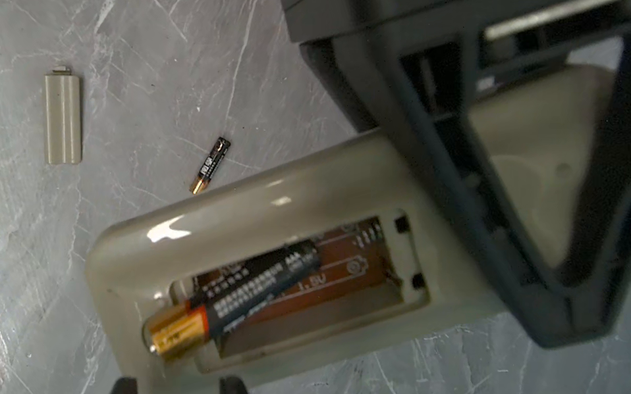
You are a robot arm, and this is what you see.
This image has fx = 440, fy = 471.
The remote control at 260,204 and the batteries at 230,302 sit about two centimetres from each other.
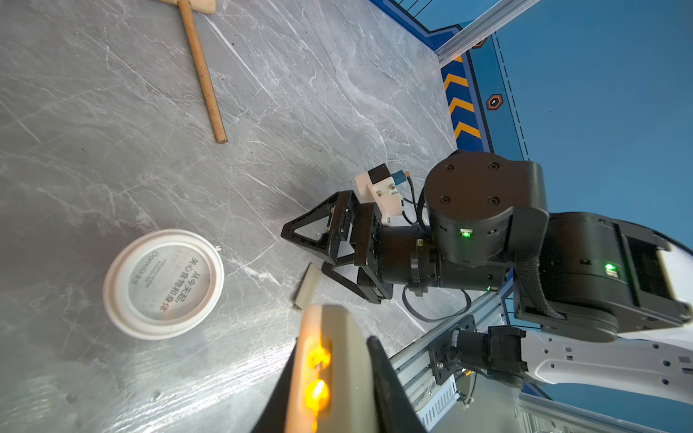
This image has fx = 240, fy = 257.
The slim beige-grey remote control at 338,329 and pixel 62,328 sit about twenty-five centimetres from each other.
